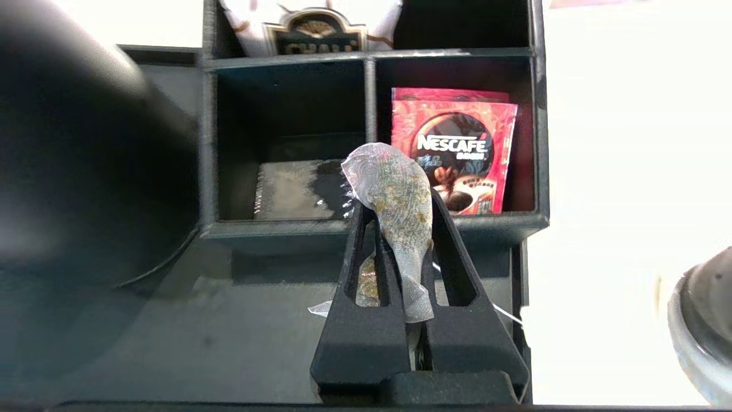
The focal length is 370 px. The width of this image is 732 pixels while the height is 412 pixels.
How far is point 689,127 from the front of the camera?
250 mm

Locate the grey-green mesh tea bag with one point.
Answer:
(393, 182)

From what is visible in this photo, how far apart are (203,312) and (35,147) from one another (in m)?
0.128

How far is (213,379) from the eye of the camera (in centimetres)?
22.1

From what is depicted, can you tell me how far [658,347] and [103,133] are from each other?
312 millimetres

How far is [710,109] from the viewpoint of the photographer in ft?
0.832

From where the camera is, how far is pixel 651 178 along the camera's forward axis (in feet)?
0.798

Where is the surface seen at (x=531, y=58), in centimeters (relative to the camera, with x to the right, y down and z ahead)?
(7.9, -7.3, 17.7)

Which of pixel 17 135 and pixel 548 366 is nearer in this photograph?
pixel 17 135

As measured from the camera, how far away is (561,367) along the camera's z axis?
0.714 feet

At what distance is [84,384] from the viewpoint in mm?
224

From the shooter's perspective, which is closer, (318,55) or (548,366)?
(318,55)

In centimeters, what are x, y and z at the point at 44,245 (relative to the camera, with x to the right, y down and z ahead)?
(-14.4, 1.4, 16.6)

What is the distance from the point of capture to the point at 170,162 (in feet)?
0.683

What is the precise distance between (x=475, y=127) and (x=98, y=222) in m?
0.195

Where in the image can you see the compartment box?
(366,229)

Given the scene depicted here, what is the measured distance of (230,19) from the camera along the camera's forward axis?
191 millimetres

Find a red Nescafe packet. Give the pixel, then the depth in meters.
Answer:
(458, 149), 0.202 meters

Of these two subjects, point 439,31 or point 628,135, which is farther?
point 628,135

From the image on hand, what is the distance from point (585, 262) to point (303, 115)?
0.644 feet
